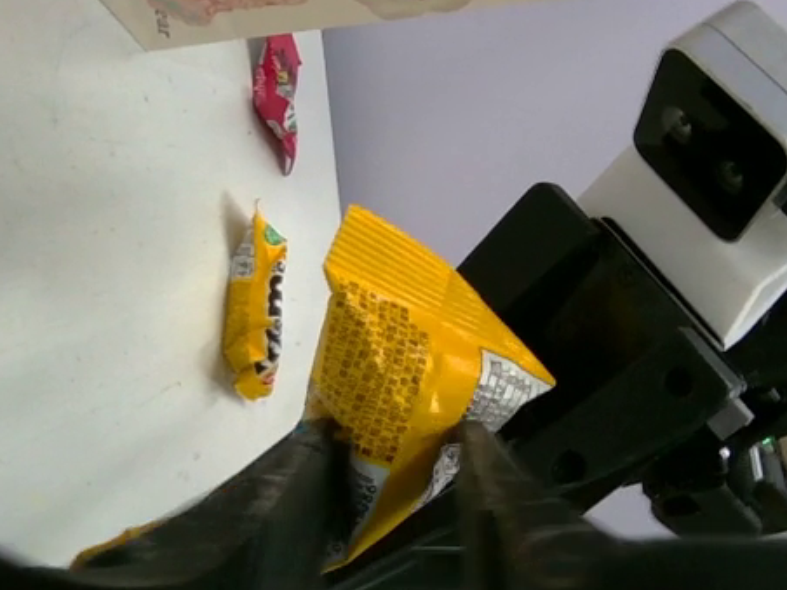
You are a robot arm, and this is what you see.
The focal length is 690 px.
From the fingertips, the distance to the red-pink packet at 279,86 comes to 434mm.
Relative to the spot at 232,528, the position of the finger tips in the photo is higher.
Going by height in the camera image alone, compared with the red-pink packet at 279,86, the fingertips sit lower.
